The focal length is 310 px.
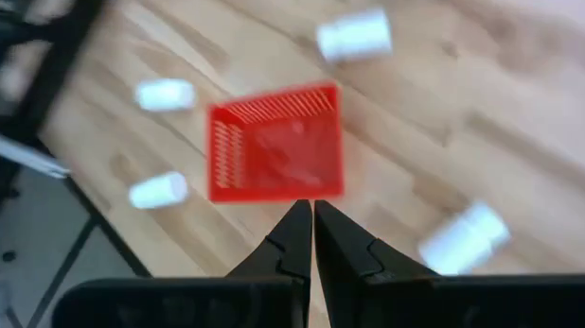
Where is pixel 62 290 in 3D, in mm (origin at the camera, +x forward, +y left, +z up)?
(1717, 1304, -720)

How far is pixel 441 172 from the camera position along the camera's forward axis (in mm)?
308

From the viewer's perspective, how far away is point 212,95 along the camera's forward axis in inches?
16.54

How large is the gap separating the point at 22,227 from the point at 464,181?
98.34 inches

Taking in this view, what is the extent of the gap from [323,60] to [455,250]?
9.63 inches

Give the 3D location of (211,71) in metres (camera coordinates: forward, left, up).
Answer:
(0.424, 0.112, 0.128)

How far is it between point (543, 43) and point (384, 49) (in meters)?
0.141

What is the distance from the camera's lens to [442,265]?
0.876ft

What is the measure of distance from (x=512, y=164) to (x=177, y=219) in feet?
1.301

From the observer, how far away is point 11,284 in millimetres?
1897

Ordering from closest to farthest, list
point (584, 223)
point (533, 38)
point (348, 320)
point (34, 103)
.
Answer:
1. point (348, 320)
2. point (584, 223)
3. point (533, 38)
4. point (34, 103)

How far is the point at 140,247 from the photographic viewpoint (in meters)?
0.445

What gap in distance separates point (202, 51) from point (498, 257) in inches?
16.89

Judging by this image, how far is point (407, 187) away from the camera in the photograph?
31.8cm

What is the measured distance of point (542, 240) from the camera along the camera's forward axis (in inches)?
10.74

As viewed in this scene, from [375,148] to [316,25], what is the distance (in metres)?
0.167

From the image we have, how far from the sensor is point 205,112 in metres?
0.422

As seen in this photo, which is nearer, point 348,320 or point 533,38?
point 348,320

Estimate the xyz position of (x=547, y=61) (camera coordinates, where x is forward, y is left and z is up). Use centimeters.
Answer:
(28.3, -23.4, 9.4)

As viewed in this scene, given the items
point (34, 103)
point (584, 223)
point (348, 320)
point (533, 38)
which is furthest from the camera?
point (34, 103)

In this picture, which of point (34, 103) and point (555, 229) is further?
point (34, 103)

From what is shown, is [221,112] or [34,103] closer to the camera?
[221,112]

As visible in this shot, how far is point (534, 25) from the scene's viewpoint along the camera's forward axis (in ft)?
0.947
